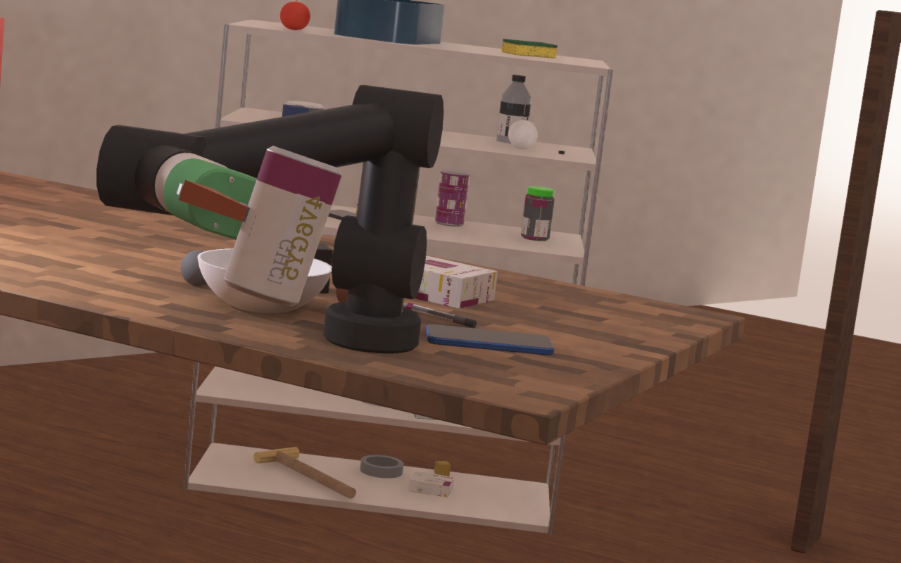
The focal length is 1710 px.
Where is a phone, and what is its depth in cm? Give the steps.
Location: (488, 339)
Edge pixels: (426, 333), (552, 345)
Size in pixels = √((552 - 426)² + (345 - 333)²) = 127 px
Physical size ≈ 14.3 cm
Distance = focal length × physical size / size in pixels = 1710 × 14.3 / 127 = 192.5 cm
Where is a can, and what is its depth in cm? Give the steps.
Location: (282, 226)
Edge pixels: (258, 297), (306, 157)
Size in pixels = √((306 - 258)² + (297 - 157)²) = 148 px
Physical size ≈ 12.1 cm
Distance = focal length × physical size / size in pixels = 1710 × 12.1 / 148 = 139.8 cm
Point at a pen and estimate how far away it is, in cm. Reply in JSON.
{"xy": [440, 314], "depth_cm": 202.5}
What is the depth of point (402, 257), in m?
1.81
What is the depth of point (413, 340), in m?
1.84
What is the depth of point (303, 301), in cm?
195.0
